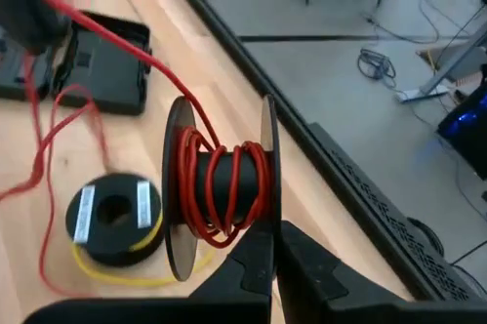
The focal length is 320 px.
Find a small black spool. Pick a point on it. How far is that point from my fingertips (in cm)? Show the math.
Where the fingertips would meet: at (275, 231), depth ≈ 10.9 cm
Small black spool: at (113, 210), depth ≈ 24.1 cm
Ahead = object depth - fingertip depth = 24.1 - 10.9 = 13.2 cm
Right of the fingertips ≈ -11.0 cm
Down from the fingertips ≈ 0.7 cm
Distance = sqrt(ahead^2 + right^2 + down^2) = sqrt(13.2^2 + (-11.0)^2 + 0.7^2) = 17.2 cm
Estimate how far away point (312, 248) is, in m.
0.08
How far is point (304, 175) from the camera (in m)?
0.38
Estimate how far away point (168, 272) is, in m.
0.26
